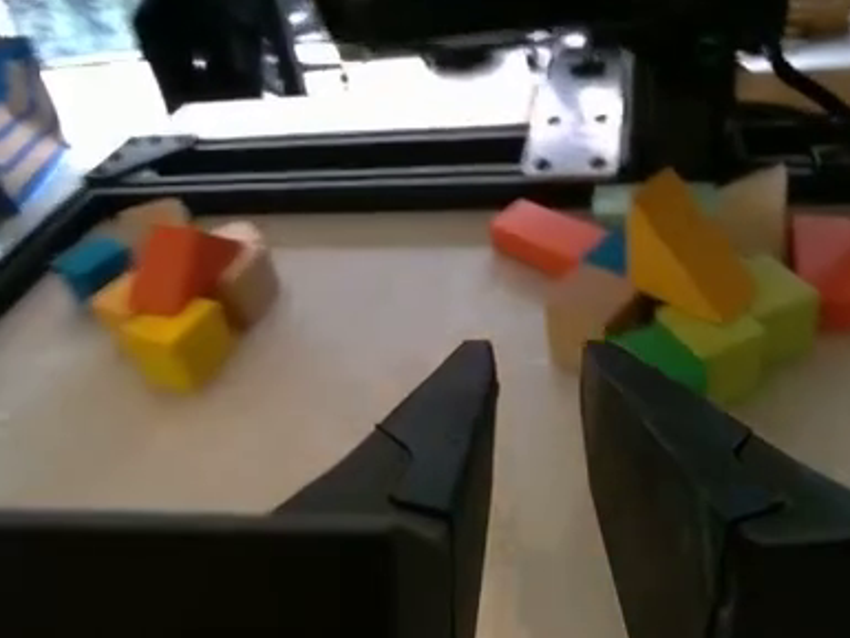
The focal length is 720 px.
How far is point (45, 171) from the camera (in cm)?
269.8
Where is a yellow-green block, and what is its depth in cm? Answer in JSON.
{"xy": [787, 299], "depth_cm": 27.2}
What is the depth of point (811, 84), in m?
0.37
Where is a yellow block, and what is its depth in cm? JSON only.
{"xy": [177, 345], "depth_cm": 30.9}
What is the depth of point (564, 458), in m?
0.26
